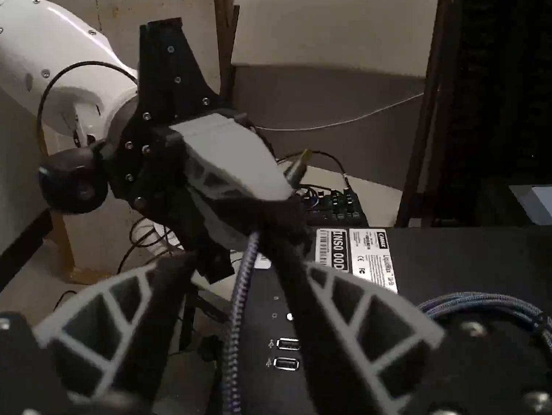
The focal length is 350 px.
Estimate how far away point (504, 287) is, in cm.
22.8
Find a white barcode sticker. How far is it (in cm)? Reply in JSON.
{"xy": [370, 256], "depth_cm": 27.5}
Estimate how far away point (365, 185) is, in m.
0.743
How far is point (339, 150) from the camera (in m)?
1.158
